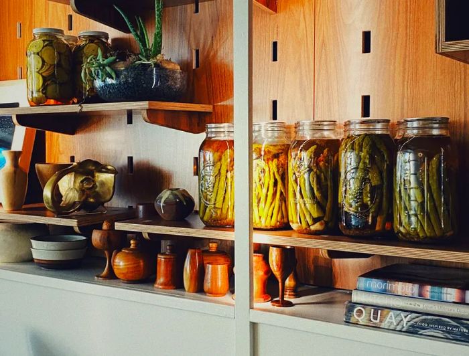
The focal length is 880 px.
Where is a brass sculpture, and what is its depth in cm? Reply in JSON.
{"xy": [80, 187], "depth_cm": 214.1}
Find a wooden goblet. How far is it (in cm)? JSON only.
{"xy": [281, 270], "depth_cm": 185.3}
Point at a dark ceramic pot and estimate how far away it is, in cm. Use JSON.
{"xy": [143, 84], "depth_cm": 198.0}
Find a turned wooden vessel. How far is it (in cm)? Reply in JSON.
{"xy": [108, 245], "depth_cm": 209.5}
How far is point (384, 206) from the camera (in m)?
1.76
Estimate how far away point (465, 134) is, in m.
1.84
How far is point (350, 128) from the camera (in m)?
1.79
